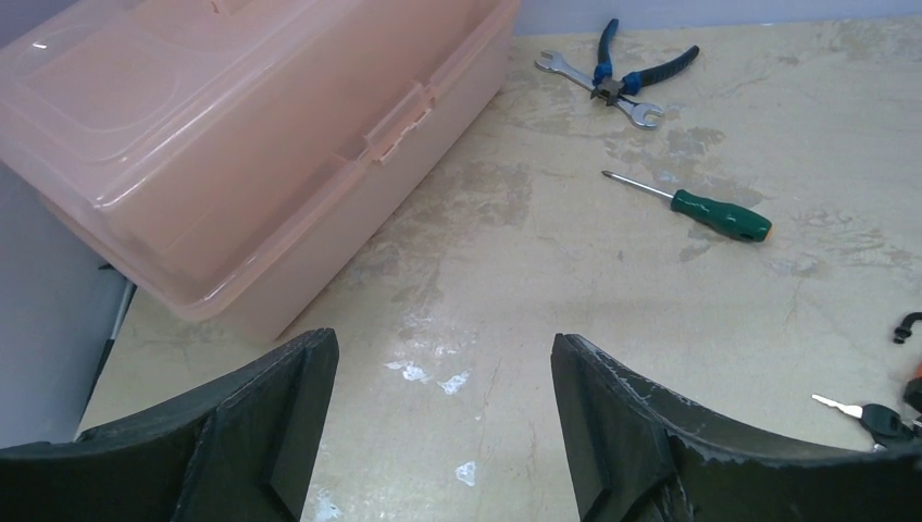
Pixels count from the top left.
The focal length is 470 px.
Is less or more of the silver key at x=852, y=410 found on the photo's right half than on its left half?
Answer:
more
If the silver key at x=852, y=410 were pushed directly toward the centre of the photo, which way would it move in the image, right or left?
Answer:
left
